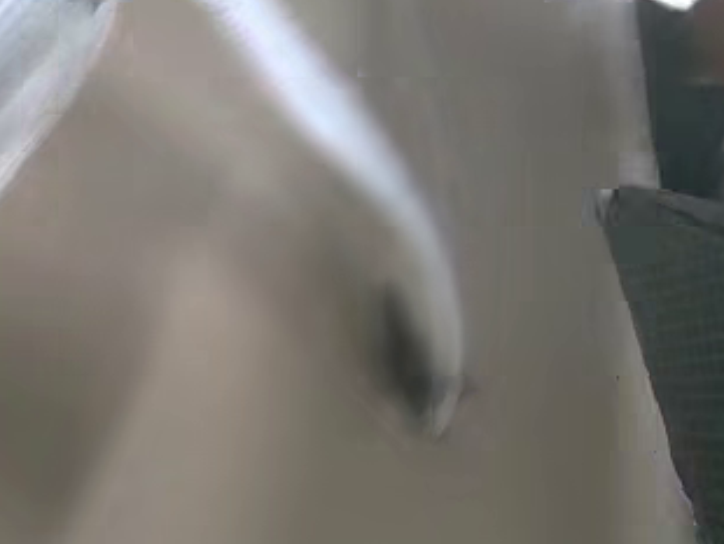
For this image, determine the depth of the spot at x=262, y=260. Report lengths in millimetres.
166 mm.
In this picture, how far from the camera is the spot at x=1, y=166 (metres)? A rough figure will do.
0.14 m.
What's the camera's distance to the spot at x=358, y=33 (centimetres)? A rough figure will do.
22 cm.
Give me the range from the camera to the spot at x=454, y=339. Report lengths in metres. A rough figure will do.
0.18 m.
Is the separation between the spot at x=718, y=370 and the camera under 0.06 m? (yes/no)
No.
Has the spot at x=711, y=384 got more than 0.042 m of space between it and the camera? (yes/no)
Yes.
